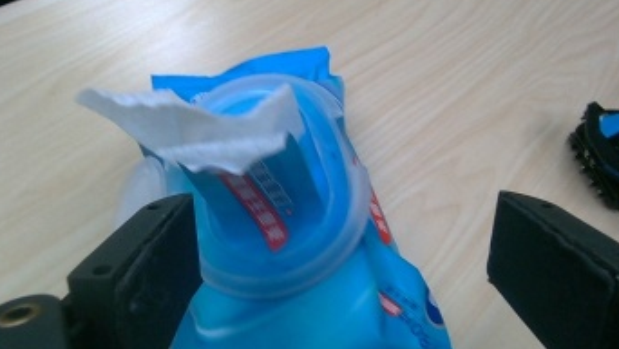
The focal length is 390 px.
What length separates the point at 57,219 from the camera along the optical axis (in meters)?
0.22

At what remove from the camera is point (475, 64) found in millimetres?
317

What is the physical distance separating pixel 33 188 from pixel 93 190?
0.04m

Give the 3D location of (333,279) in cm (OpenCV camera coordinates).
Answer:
(0.8, 3.6, 13.2)

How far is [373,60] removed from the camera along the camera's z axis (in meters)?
0.31

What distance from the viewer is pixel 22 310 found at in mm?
62

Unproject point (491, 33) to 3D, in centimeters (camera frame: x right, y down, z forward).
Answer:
(15.4, -12.0, 33.8)

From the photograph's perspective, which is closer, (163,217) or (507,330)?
(163,217)

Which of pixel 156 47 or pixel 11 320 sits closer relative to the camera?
pixel 11 320

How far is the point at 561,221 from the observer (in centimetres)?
7.9

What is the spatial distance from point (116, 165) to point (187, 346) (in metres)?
0.15

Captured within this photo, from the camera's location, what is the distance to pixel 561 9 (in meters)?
0.36

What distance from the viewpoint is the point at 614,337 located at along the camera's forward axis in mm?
63

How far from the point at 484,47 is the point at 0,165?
0.36m

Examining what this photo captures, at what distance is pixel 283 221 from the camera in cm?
13.1

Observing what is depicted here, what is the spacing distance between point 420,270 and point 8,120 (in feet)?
0.92

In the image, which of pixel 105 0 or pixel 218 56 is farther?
pixel 105 0

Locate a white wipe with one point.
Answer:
[192,127]
